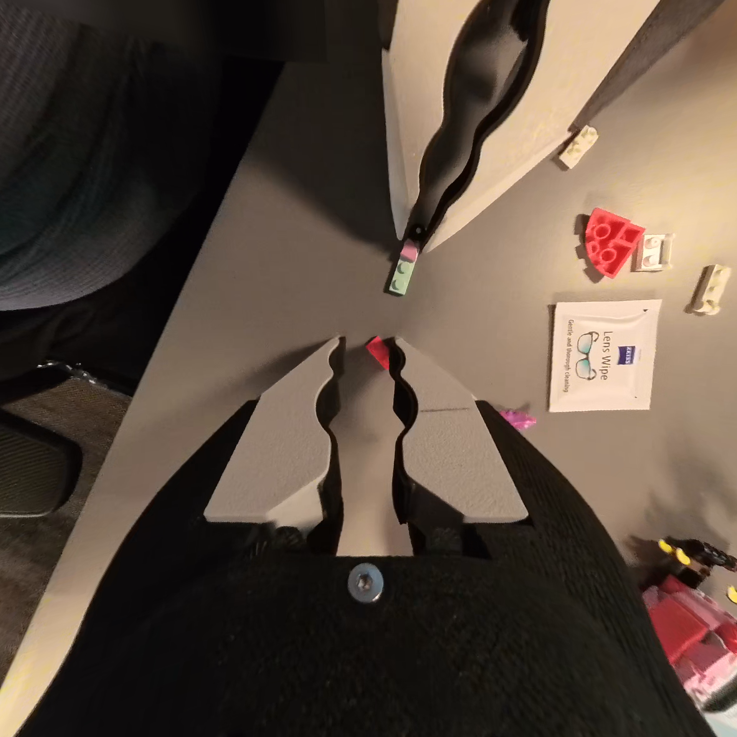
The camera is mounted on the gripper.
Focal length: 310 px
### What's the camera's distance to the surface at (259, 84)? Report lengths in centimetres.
About 22.1 cm.

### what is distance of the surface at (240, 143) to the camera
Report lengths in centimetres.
About 23.2 cm.

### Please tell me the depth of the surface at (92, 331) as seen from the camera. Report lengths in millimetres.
About 246 mm.

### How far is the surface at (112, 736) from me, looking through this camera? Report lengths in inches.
About 1.4 in.

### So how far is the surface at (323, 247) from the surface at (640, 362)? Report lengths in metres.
About 0.167 m.

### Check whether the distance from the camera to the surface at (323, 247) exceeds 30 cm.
No.

